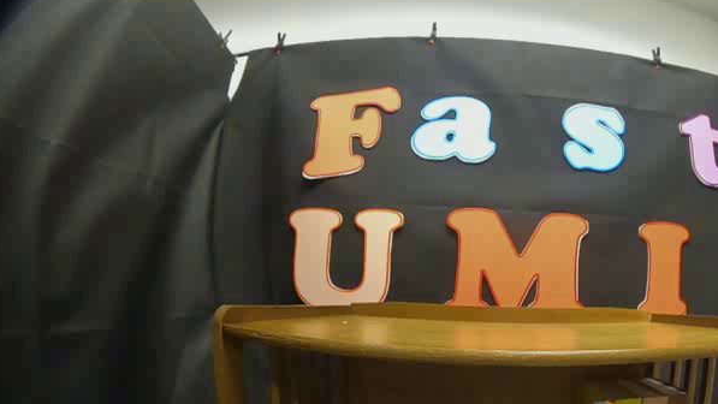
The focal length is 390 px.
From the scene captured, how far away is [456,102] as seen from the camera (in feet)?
3.887

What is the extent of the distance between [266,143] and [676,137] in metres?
1.363

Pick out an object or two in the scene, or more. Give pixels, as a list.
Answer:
- wooden cabinet (505, 333)

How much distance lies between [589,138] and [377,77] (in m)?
0.744

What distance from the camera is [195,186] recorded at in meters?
1.211

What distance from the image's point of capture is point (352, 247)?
42.54 inches

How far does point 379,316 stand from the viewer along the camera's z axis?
653 mm

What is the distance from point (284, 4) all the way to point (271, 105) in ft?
3.311

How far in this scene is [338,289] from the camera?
3.436ft

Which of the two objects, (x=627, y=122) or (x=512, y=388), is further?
(x=627, y=122)

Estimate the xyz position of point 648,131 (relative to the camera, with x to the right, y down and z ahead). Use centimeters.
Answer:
(88.6, -30.1, 99.6)

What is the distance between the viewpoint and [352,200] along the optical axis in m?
1.135

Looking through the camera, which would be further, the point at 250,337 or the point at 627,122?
the point at 627,122

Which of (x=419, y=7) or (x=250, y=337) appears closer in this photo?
(x=250, y=337)

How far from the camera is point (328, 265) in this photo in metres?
1.081

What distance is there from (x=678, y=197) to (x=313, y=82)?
1305 mm

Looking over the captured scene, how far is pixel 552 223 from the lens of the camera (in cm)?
94.3

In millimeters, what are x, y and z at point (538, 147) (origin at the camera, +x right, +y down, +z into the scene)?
(503, -195, 1050)
